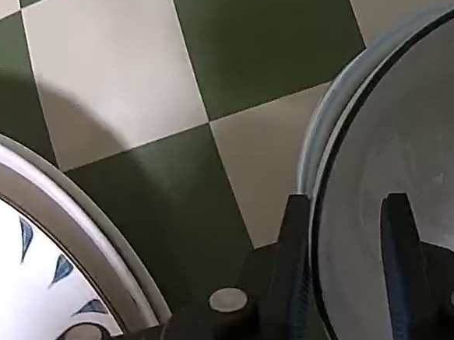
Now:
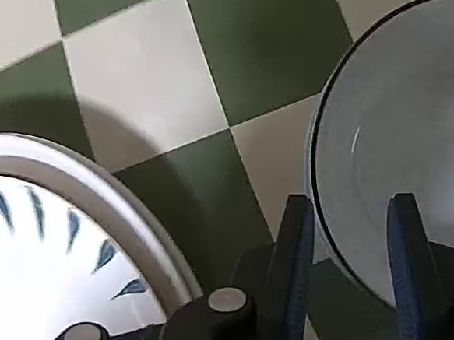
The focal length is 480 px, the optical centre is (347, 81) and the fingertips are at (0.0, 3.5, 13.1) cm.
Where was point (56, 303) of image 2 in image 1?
[12, 315]
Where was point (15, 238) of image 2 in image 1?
out of view
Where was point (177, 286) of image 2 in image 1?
[141, 307]
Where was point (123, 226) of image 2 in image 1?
[79, 237]
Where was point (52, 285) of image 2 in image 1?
[7, 296]
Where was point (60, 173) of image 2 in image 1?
[9, 172]
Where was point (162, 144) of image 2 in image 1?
[130, 137]
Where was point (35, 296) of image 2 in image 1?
out of view
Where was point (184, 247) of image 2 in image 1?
[149, 261]
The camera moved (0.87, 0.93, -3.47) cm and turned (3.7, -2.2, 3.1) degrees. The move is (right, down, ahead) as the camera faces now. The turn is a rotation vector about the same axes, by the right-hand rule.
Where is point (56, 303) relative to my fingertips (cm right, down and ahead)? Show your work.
Same point in image 1: (12, 315)
Lens distortion: too large to triangulate
Depth ≈ 18.5 cm
Right of the camera ≈ -14.3 cm
Down from the camera ≈ 10.9 cm
From the fingertips = (right, down, depth) − fingertips = (-14.3, 10.9, 18.5) − (0.0, 3.5, 13.1) = (-14.3, 7.4, 5.4) cm
Would the fingertips close on that exact spot? no
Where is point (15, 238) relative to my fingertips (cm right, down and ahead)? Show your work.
Same point in image 1: out of view, so can't triangulate
Depth ≈ 18.2 cm
Right of the camera ≈ -16.0 cm
Down from the camera ≈ 7.6 cm
From the fingertips = (right, down, depth) − fingertips = (-16.0, 7.6, 18.2) − (0.0, 3.5, 13.1) = (-16.0, 4.1, 5.1) cm
Would the fingertips close on that exact spot? no
